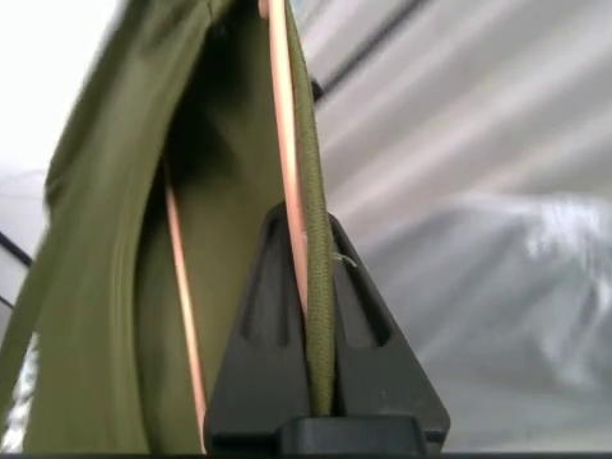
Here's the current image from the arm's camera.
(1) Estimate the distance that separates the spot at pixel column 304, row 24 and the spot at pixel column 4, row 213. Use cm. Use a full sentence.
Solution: Between the spot at pixel column 304, row 24 and the spot at pixel column 4, row 213, the distance is 131.9cm.
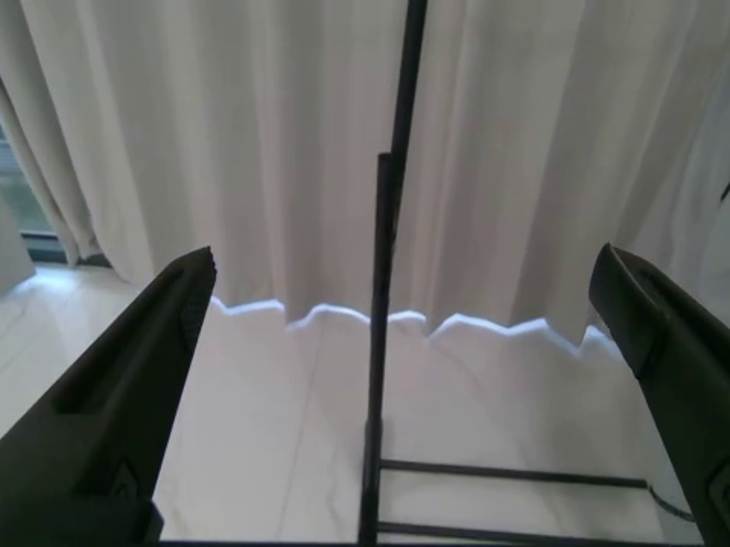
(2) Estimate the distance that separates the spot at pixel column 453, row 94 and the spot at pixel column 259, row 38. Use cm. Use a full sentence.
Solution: Between the spot at pixel column 453, row 94 and the spot at pixel column 259, row 38, the distance is 45.8cm.
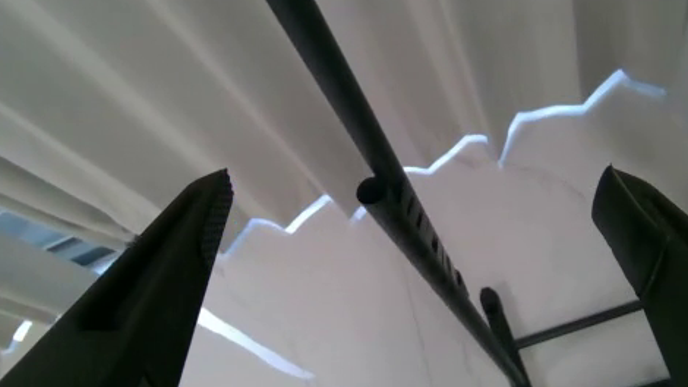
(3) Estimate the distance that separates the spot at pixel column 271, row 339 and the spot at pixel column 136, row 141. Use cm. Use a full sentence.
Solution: Between the spot at pixel column 271, row 339 and the spot at pixel column 136, row 141, the distance is 56.5cm.
